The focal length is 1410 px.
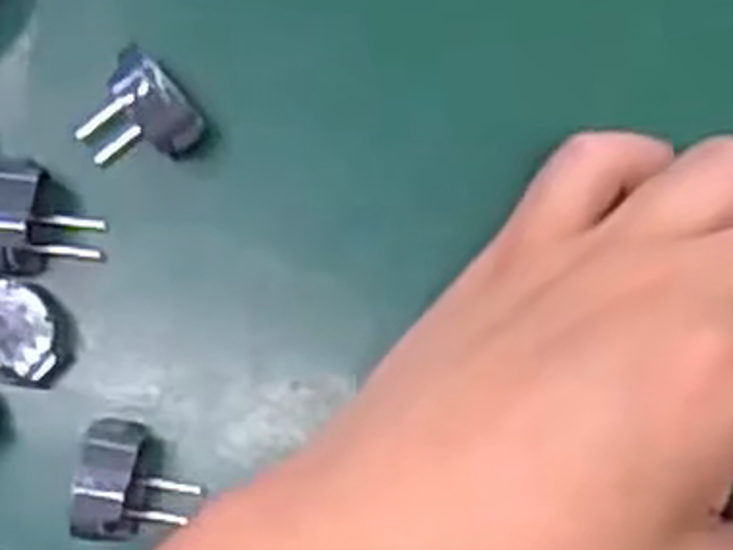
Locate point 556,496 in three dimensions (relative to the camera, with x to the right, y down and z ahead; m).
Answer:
(0.038, 0.045, 0.293)

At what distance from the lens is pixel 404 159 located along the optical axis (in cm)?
38.0

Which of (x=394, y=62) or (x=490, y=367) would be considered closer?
(x=490, y=367)

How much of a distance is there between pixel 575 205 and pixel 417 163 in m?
0.057

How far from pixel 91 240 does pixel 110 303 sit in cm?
1.8

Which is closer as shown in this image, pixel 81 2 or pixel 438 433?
pixel 438 433

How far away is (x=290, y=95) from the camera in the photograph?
37.3 centimetres

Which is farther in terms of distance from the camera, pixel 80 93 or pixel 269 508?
pixel 80 93

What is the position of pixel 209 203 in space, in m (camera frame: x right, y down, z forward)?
(-0.041, -0.019, 0.367)

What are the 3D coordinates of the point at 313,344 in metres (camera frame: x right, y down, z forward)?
(-0.014, 0.018, 0.369)

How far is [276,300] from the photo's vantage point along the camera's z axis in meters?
0.369

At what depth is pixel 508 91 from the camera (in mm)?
382

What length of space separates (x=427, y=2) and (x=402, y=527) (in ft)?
0.494

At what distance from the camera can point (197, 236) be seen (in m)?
0.367

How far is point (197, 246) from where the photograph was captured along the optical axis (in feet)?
1.204

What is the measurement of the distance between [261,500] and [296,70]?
0.124 m

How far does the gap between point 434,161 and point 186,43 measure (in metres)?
0.074

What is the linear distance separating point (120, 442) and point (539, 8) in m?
0.158

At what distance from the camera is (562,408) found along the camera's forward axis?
0.294 meters

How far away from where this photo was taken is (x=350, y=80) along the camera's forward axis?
37.7 cm

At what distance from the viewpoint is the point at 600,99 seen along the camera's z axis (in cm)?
38.2
